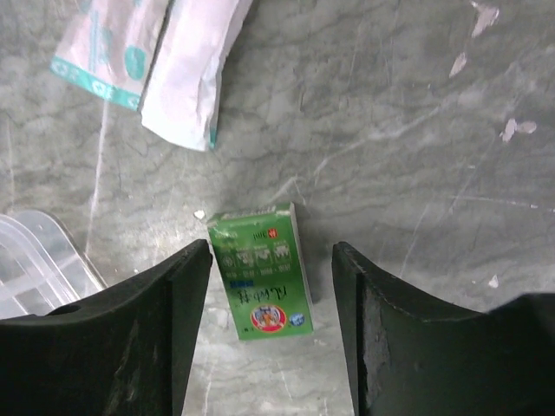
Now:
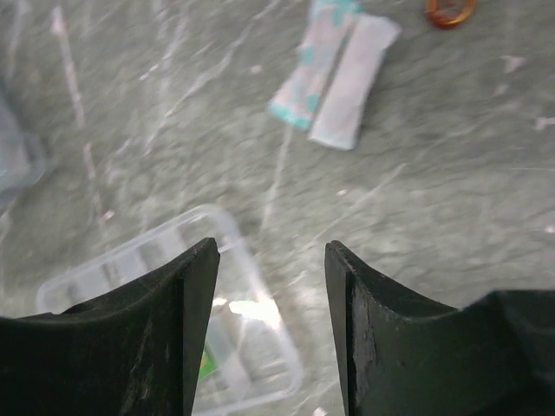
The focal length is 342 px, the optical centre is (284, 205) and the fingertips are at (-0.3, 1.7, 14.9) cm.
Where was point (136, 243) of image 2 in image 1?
out of view
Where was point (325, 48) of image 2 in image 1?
out of view
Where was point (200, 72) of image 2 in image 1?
out of view
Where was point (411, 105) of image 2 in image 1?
[308, 80]
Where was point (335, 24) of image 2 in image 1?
out of view
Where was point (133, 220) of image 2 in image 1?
out of view
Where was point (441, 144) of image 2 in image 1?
[354, 150]
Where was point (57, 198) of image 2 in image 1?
out of view
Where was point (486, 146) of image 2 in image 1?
[423, 160]
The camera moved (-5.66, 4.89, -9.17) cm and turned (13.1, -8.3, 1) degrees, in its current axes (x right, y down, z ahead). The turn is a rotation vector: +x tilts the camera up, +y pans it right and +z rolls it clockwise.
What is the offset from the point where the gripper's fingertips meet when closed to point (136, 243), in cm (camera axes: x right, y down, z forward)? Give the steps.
Match in image 1: out of view, so can't triangulate
Estimated depth ≈ 29.4 cm
Right of the camera = (x - centre x) × depth / focal length = (136 - 284) × 29.4 / 342 = -12.7 cm
Down from the camera = (y - centre y) × depth / focal length = (243 - 205) × 29.4 / 342 = 3.3 cm
Offset = (right, down, depth) - fingertips = (-12.7, 3.3, 29.4) - (-0.3, 1.7, 14.9) = (-12.4, 1.6, 14.5) cm
Is that point where the fingertips would close? no
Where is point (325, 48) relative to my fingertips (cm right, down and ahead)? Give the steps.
Match in image 1: out of view, so can't triangulate
Estimated depth ≈ 23.1 cm
Right of the camera = (x - centre x) × depth / focal length = (325 - 284) × 23.1 / 342 = 2.8 cm
Down from the camera = (y - centre y) × depth / focal length = (48 - 205) × 23.1 / 342 = -10.6 cm
Offset = (right, down, depth) - fingertips = (2.8, -10.6, 23.1) - (-0.3, 1.7, 14.9) = (3.1, -12.3, 8.2) cm
Is that point where the fingertips would close? no
